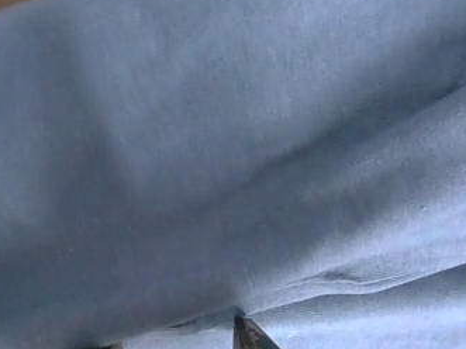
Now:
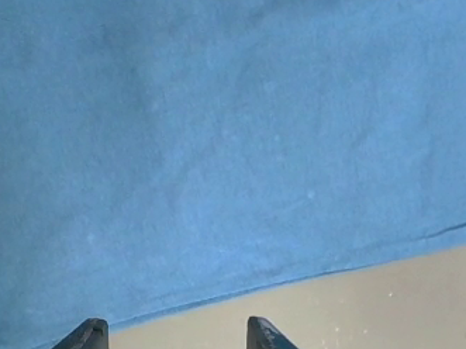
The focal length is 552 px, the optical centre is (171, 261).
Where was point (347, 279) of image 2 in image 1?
out of view
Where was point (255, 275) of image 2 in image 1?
out of view
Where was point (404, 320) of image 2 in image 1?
out of view
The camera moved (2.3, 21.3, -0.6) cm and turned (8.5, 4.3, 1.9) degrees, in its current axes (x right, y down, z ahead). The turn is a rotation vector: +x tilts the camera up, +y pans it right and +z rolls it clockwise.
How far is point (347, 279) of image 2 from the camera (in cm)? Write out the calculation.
Same point in image 1: out of view, so can't triangulate
Depth by eye ≈ 26.9 cm
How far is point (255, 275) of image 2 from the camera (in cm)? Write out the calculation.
Same point in image 1: out of view, so can't triangulate
Depth by eye ≈ 25.5 cm
